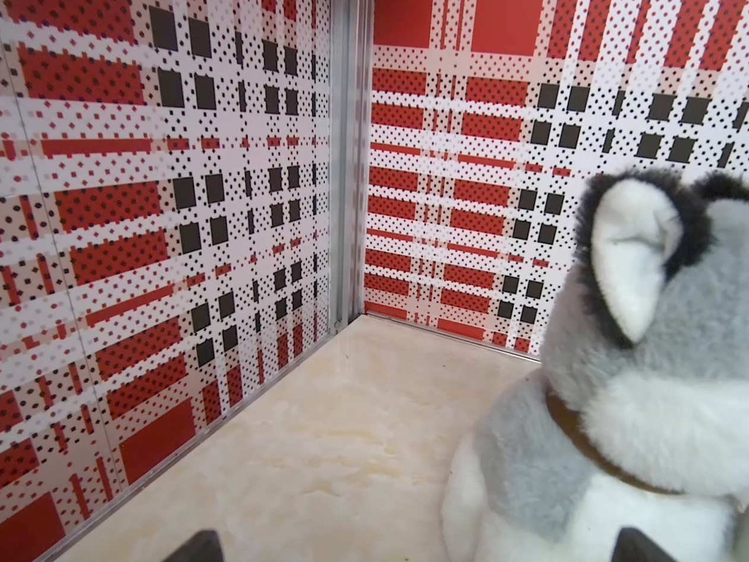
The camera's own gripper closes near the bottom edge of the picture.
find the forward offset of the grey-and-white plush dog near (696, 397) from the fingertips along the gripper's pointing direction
Around 4.5 centimetres.
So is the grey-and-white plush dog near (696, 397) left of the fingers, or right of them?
Right.
